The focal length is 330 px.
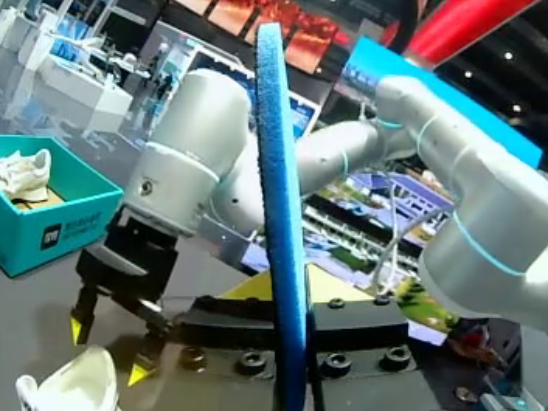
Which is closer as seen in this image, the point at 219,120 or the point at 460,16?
the point at 219,120

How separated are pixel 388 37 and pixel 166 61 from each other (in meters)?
4.271

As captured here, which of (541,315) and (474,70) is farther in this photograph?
(474,70)

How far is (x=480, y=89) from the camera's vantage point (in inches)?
237.12

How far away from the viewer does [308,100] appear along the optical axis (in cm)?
596.2

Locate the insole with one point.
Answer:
[277, 242]

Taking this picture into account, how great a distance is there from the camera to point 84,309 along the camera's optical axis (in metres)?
0.345

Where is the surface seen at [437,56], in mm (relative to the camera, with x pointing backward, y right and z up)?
(-4795, 2837, 2538)

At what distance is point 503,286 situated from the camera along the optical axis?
29.1 centimetres

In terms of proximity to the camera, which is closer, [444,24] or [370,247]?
[370,247]

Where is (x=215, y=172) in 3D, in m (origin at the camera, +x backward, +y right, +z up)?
(-0.364, -0.066, 0.035)

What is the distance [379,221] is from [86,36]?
541.5cm

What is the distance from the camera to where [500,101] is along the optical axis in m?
5.960

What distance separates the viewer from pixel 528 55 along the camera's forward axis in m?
4.267

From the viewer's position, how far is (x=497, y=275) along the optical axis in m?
0.289

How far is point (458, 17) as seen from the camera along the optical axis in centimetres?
370.9

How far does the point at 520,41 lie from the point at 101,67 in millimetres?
7495

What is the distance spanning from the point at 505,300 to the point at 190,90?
1.423 ft
